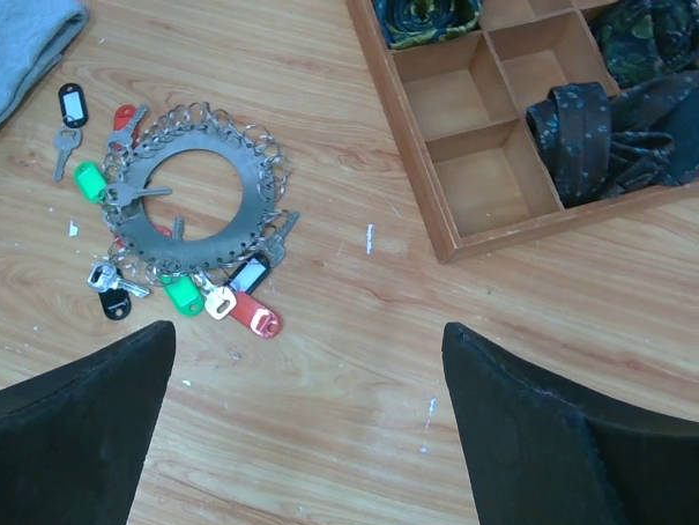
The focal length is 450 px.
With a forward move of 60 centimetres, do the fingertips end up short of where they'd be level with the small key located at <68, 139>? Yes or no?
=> No
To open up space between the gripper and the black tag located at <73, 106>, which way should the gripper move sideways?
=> Right
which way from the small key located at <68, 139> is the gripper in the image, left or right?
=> Right
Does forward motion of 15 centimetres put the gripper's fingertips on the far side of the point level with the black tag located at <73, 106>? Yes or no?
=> No
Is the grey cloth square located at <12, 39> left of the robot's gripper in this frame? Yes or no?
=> Yes
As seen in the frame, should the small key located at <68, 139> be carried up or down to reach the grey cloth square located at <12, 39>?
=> Up
